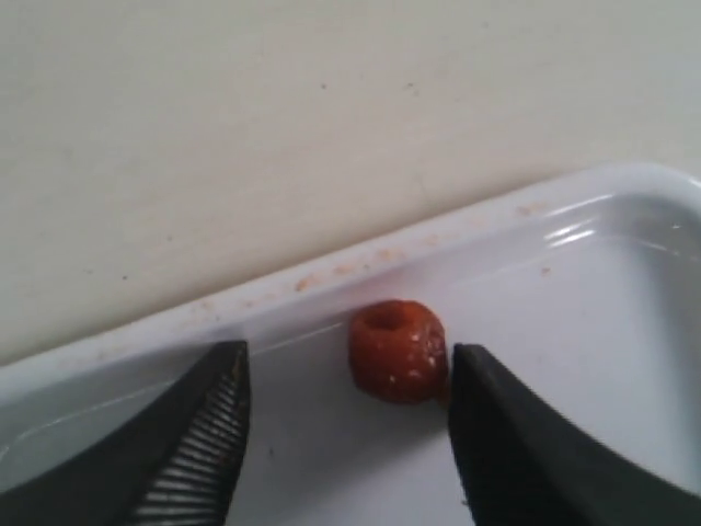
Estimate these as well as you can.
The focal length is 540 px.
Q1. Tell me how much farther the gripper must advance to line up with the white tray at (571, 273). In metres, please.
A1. About 0.018 metres

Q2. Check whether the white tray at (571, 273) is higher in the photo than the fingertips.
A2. Yes

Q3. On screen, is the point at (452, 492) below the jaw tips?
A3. Yes

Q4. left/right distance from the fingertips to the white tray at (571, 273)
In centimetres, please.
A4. 5.2 centimetres to the right

